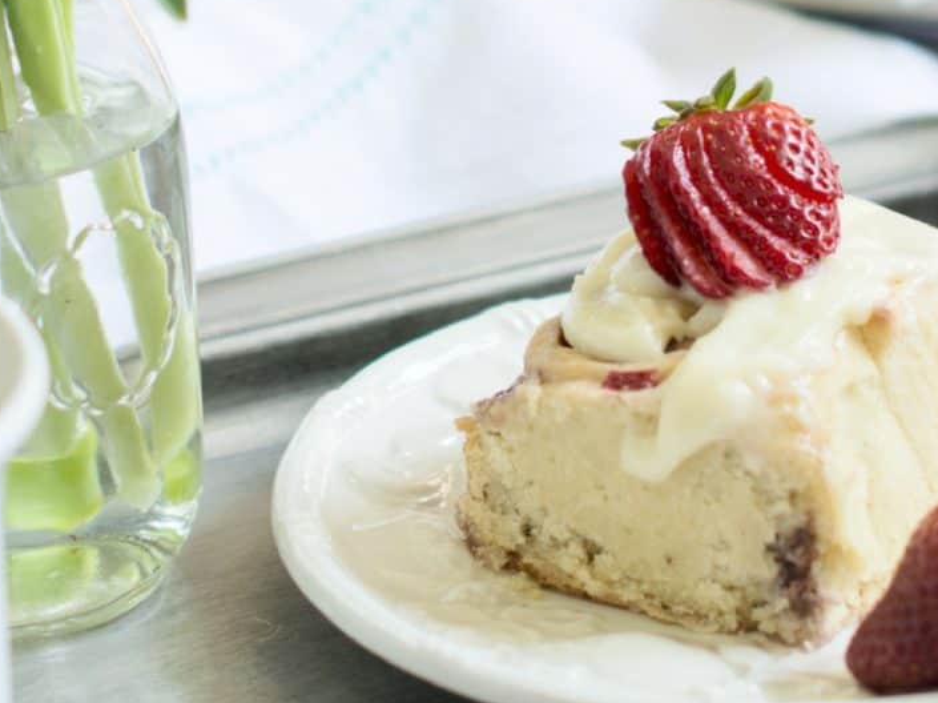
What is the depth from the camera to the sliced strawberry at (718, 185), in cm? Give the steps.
Edges: (727, 70), (725, 300)
Actual size across the view: about 3.4 cm
Apparent size = sqrt((727 - 725)^2 + (300 - 70)^2) = 230 px
Focal length: about 5040 px
Distance = focal length * actual size / apparent size = 5040 * 3.4 / 230 = 74.5 cm
